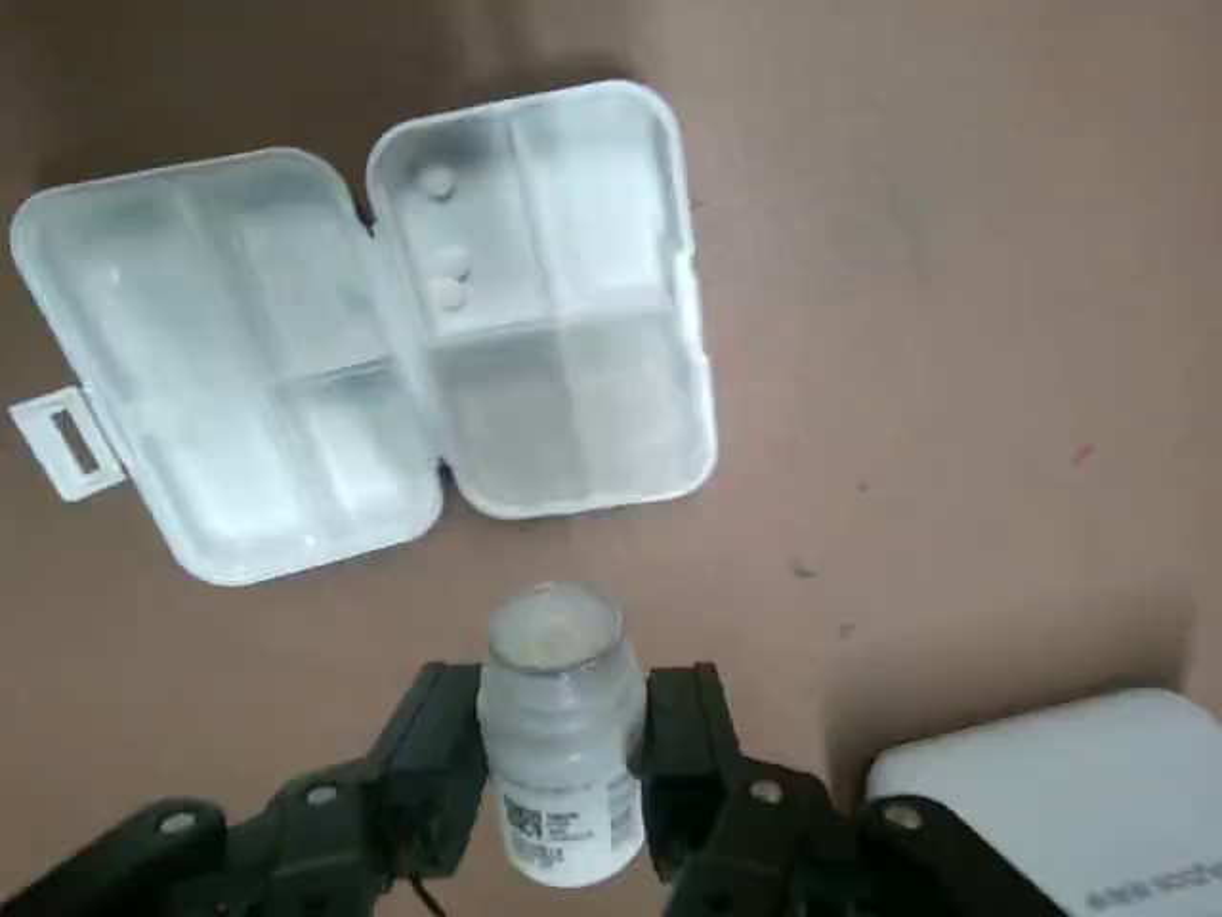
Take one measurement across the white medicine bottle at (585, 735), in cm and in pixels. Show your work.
Physical size ≈ 2.6 cm
Endpoints: (484, 735), (640, 735)
Size in pixels = 640 - 484 = 156 px
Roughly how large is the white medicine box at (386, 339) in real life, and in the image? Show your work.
Physical size ≈ 16.3 cm
Endpoints: (12, 413), (694, 280)
Size in pixels = √((694 - 12)² + (413 - 280)²) = 695 px
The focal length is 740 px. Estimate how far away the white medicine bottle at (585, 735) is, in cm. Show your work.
Depth = focal length × physical size / size in pixels = 740 × 2.6 / 156 = 12.3 cm
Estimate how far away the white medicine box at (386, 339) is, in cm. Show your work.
Depth = focal length × physical size / size in pixels = 740 × 16.3 / 695 = 17.4 cm
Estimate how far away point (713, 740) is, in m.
0.117
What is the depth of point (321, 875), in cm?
8.6
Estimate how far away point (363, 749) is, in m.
0.278
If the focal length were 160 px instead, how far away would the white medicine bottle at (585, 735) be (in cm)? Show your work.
Depth = focal length × physical size / size in pixels = 160 × 2.6 / 156 = 2.7 cm
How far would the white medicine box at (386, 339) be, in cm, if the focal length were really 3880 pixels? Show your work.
Depth = focal length × physical size / size in pixels = 3880 × 16.3 / 695 = 91.0 cm
